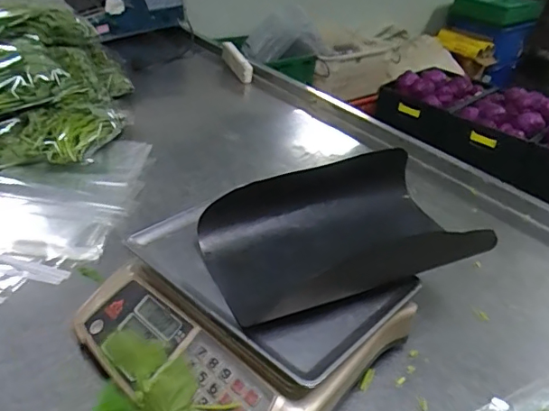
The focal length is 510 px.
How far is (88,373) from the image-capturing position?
0.632 m

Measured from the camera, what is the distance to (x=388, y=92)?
265.2cm

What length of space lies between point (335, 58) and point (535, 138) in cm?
103.4

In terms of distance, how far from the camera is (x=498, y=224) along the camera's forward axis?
0.999 metres

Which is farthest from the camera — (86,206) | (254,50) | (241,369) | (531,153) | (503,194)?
(254,50)

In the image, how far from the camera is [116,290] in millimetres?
685

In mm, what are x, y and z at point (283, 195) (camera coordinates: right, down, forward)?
(12, -15, 721)

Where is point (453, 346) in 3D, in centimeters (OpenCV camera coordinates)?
(25.8, 20.4, 72.9)

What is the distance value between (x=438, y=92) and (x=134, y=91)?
1714 mm

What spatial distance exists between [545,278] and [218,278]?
0.589 metres

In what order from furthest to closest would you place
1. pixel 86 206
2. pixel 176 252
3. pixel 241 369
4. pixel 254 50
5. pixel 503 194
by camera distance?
pixel 254 50, pixel 503 194, pixel 86 206, pixel 176 252, pixel 241 369

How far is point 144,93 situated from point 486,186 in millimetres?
1002

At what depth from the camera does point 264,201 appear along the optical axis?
711mm

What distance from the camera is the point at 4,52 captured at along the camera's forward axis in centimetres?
100.5

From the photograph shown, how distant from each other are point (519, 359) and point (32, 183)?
34.10 inches

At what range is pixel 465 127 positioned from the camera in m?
2.351

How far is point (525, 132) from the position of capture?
7.490 feet

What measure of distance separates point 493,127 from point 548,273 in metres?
1.548

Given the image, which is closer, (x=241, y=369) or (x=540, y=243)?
(x=241, y=369)

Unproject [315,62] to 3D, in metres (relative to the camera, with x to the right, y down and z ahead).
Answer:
(0.205, -0.713, 2.518)

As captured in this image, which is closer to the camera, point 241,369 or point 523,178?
point 241,369

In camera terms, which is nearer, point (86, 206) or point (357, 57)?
point (86, 206)

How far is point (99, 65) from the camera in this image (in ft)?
4.533
